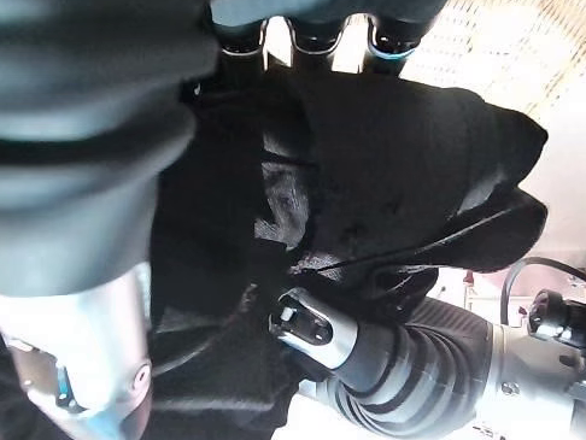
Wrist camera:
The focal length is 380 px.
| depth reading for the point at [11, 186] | 0.057 m. |
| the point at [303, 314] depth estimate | 0.164 m. |
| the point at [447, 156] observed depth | 0.159 m. |
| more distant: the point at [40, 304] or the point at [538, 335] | The point at [538, 335]. |
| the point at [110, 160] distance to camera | 0.061 m. |
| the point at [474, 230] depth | 0.177 m. |
